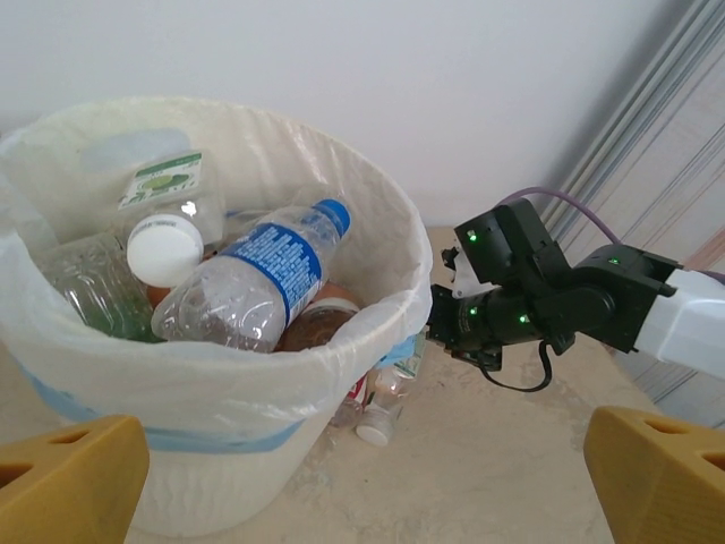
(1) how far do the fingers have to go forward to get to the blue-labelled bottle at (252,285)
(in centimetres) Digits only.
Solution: 12.6
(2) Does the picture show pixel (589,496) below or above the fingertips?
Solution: Below
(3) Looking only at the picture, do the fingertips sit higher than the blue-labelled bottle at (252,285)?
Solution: No
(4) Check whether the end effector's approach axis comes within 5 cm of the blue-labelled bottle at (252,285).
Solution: No
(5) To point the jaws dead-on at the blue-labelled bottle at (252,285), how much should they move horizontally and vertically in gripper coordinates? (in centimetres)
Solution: 5.5 to the left, 3.3 down
